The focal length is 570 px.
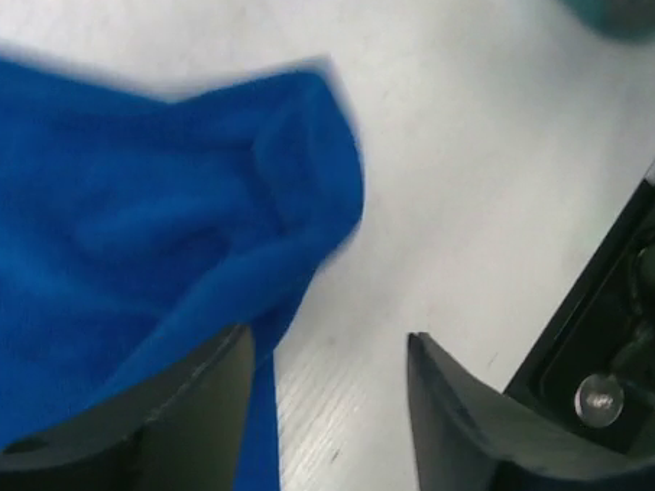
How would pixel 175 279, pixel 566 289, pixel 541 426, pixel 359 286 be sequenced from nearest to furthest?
pixel 541 426 < pixel 175 279 < pixel 359 286 < pixel 566 289

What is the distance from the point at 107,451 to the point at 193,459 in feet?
0.099

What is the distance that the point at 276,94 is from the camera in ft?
0.929

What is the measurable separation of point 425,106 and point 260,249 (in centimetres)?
12.0

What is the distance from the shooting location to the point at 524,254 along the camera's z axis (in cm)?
31.2

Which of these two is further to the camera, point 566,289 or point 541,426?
point 566,289

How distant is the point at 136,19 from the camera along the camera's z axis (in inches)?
10.99

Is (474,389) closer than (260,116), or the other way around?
(474,389)

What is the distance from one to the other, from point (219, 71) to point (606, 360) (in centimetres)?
25.7

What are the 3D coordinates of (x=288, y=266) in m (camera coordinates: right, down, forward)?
(-0.018, 0.010, 0.265)

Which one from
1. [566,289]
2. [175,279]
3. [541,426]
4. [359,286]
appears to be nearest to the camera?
[541,426]

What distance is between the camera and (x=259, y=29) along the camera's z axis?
0.292m

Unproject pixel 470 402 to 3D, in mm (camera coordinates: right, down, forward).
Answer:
(24, 26, 92)

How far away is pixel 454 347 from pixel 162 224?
160mm

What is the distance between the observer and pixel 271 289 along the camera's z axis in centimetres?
26.3

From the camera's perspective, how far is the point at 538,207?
31.6 cm

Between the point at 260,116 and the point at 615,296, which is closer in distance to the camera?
the point at 260,116

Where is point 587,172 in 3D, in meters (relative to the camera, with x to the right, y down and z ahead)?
(0.151, -0.042, 0.325)

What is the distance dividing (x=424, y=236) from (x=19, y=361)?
20.0 centimetres

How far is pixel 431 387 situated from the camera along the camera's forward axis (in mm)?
101

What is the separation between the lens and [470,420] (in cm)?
8.4

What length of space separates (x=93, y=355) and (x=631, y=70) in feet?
1.107

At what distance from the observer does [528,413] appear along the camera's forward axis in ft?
0.291
